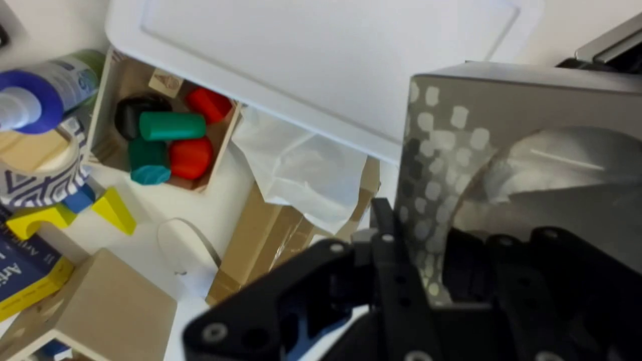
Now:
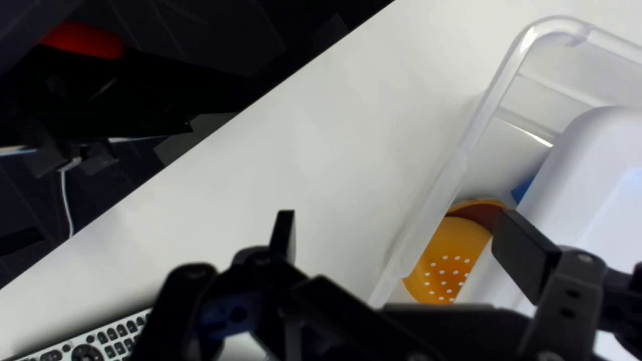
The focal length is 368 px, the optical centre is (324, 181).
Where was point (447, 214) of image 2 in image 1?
out of view
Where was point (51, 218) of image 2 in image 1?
out of view
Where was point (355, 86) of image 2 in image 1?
out of view
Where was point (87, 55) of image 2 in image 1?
out of view
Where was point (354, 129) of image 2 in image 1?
out of view
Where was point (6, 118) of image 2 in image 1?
out of view
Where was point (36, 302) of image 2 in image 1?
out of view
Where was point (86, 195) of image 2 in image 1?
out of view
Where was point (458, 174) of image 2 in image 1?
out of view
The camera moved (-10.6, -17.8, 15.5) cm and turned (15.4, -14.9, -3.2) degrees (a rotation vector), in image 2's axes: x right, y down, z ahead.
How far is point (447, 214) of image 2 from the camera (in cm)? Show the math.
Match in image 1: out of view, so can't triangulate
Estimated depth ≈ 26.8 cm
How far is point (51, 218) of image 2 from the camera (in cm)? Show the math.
Match in image 1: out of view, so can't triangulate
Estimated depth ≈ 118.3 cm
